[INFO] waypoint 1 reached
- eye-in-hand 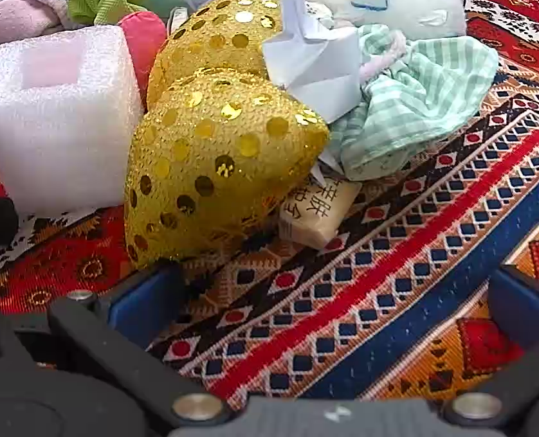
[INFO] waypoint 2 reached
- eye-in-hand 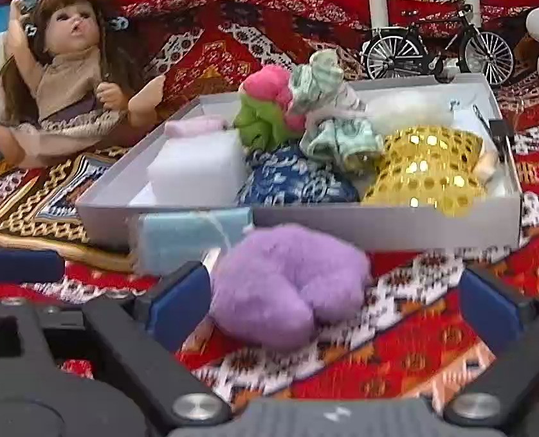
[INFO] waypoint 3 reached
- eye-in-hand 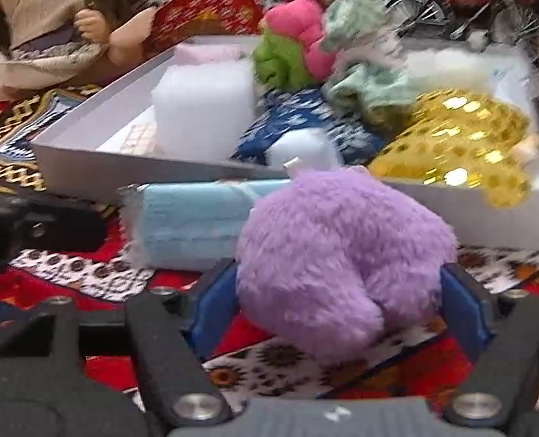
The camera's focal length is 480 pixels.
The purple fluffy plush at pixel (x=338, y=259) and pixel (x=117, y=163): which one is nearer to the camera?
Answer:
purple fluffy plush at pixel (x=338, y=259)
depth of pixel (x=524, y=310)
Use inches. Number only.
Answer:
3.3
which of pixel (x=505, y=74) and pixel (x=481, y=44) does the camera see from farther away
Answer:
pixel (x=481, y=44)
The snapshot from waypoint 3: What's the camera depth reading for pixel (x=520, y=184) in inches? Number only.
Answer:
7.5
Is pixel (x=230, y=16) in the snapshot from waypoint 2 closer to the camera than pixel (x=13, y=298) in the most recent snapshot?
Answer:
No.
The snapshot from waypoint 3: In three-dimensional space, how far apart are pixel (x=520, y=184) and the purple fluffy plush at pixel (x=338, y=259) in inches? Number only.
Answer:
4.3
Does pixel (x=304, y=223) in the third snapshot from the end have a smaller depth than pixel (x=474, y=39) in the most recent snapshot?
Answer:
Yes.
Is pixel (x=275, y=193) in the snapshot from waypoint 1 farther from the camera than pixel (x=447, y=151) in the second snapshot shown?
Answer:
No.
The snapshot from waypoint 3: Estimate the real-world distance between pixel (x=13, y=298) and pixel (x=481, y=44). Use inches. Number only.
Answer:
17.1
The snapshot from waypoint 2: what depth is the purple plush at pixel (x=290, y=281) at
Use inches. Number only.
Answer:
9.1
